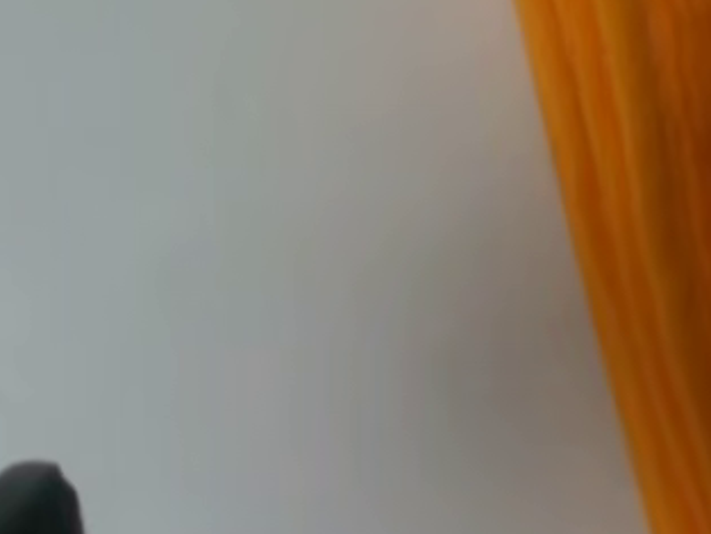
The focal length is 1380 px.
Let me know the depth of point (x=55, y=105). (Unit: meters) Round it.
That's 0.19 m.
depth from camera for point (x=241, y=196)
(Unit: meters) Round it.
0.19 m or so.
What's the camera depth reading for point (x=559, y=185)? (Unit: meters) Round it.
Close to 0.17 m.
